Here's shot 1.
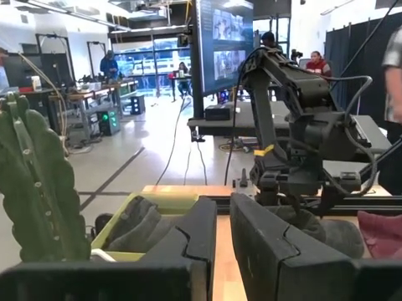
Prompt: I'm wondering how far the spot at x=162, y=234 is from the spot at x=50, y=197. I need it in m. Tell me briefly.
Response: Straight line: 0.332 m.

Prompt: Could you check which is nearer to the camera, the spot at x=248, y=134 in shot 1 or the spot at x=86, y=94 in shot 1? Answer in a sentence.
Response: That's the spot at x=248, y=134 in shot 1.

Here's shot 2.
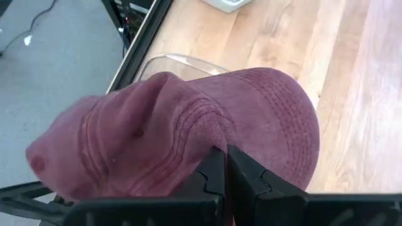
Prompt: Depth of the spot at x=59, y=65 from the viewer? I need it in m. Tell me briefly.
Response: Depth: 1.139 m.

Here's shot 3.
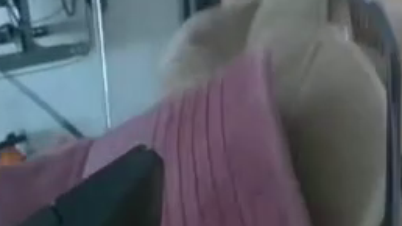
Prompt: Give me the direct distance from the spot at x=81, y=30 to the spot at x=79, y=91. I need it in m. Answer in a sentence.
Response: They're about 0.406 m apart.

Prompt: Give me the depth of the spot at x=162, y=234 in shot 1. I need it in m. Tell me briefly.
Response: Maybe 0.558 m.

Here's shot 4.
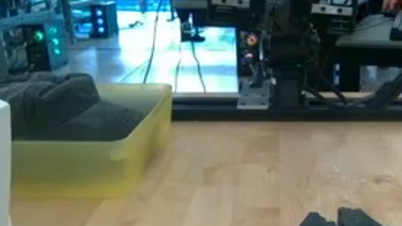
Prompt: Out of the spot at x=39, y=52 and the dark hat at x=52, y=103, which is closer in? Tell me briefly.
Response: Looks like the dark hat at x=52, y=103.

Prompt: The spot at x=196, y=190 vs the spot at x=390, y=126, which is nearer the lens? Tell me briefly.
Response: The spot at x=196, y=190, I think.

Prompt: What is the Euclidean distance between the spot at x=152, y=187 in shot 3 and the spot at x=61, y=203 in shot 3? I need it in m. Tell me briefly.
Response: Around 0.022 m, point to point.

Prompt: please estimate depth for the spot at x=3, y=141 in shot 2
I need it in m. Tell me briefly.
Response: About 1.049 m from the camera.

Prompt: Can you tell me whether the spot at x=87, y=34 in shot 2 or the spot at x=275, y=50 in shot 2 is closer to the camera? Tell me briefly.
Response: The spot at x=275, y=50 in shot 2, it seems.

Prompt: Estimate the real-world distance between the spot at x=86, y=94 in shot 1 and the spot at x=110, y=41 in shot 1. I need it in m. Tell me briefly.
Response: Looks like 1.636 m.

